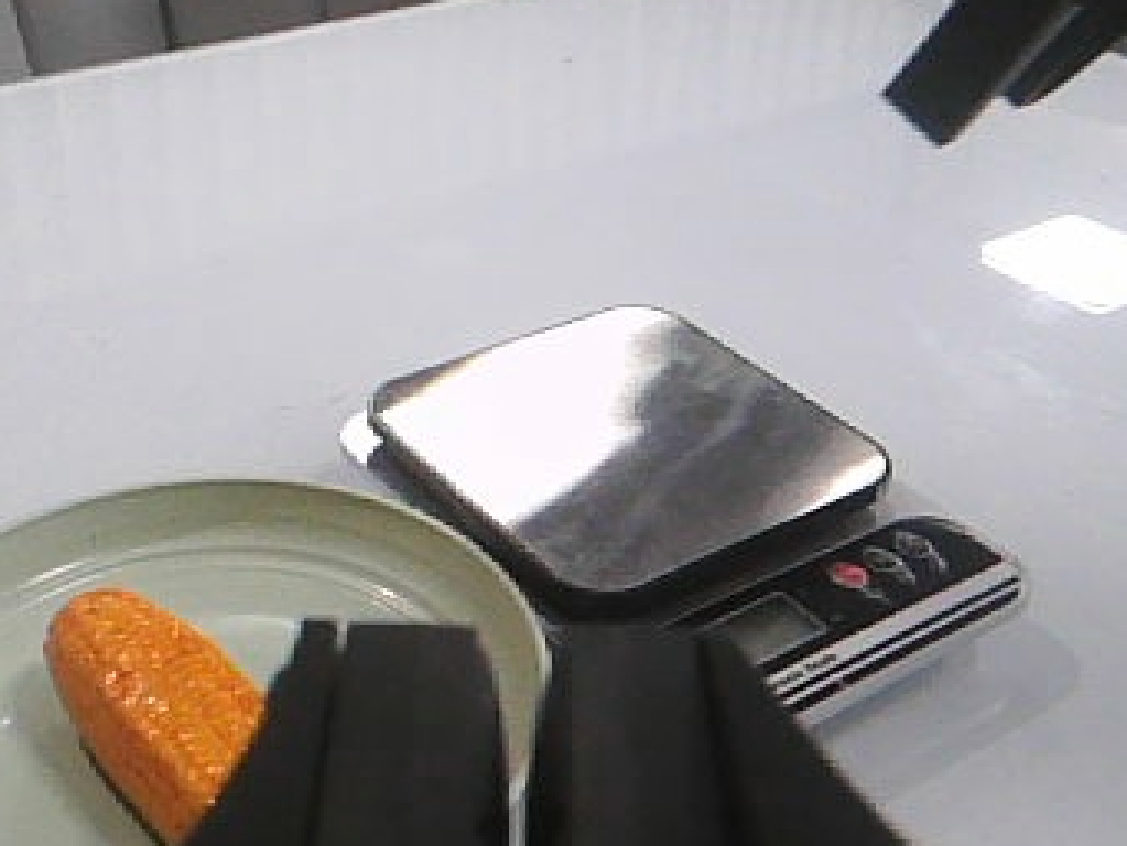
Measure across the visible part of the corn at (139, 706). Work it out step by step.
Real size ≈ 4.1 cm
Endpoints: (92, 755), (208, 638)
Size in the image = sqrt((208 - 92)^2 + (755 - 638)^2) = 165 px
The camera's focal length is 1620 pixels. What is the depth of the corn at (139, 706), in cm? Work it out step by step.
Distance from the camera = focal length * real size / size in the image = 1620 * 4.1 / 165 = 40.3 cm
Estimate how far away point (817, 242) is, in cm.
76.9
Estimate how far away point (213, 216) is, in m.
0.78
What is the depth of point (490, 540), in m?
0.50
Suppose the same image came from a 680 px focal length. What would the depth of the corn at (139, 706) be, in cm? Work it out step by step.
Distance from the camera = focal length * real size / size in the image = 680 * 4.1 / 165 = 16.9 cm
